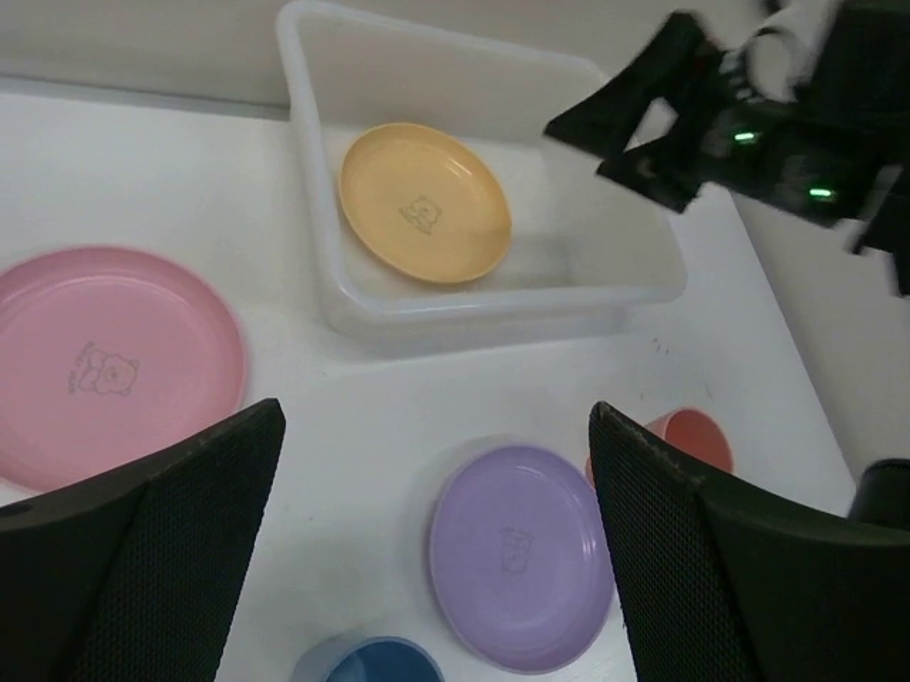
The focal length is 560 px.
If the blue cup were moved to the opposite side of the gripper, would it then be to the right of the gripper from the camera's view?
Answer: Yes
Compared with the spot now at the image centre, does the pink plate near <124, 358> slip out of the picture earlier or later when the camera turns right?
Answer: Earlier
